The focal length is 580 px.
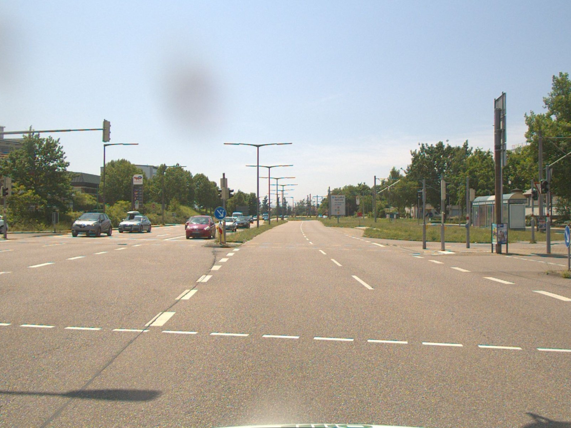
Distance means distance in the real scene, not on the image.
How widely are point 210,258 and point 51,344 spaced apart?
14.2m

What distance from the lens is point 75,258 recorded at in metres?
20.4

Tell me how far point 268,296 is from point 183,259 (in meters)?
9.85

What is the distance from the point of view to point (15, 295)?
11.0m

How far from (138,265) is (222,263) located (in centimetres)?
269

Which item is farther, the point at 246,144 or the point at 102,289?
the point at 246,144

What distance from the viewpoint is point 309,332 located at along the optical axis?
7.64 metres

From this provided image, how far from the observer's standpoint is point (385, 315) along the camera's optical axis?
9167mm

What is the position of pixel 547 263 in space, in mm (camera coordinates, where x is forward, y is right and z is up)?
(19466, 8940, -1614)

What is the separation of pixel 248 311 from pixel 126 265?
31.4ft

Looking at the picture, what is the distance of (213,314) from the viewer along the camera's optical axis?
358 inches

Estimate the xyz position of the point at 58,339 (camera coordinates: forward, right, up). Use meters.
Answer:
(7.40, -2.89, -1.52)

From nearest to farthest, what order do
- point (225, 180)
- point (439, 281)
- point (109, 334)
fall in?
point (109, 334) → point (439, 281) → point (225, 180)

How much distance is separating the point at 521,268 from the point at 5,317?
14717mm

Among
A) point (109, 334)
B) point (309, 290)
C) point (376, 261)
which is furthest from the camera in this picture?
point (376, 261)

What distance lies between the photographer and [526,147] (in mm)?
61645

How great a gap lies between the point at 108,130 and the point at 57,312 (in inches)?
1006

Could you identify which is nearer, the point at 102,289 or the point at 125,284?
the point at 102,289

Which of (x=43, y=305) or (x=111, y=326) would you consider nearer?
(x=111, y=326)

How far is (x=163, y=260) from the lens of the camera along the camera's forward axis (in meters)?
19.9

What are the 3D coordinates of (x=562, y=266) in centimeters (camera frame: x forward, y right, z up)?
(1862, 901, -163)

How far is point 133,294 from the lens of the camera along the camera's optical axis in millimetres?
11359

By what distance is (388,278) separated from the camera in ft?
47.9
